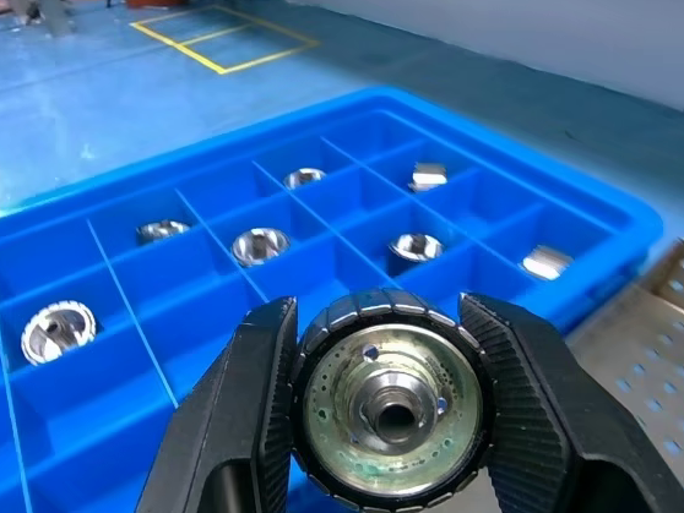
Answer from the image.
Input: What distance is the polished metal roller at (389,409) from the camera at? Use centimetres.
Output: 7.7 centimetres
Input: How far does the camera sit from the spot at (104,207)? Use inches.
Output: 11.2 inches
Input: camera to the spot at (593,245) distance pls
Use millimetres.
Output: 264 millimetres
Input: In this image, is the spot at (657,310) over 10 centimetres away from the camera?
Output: yes
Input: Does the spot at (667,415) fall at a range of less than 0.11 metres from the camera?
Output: no
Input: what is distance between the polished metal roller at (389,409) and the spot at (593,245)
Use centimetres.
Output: 22.8 centimetres
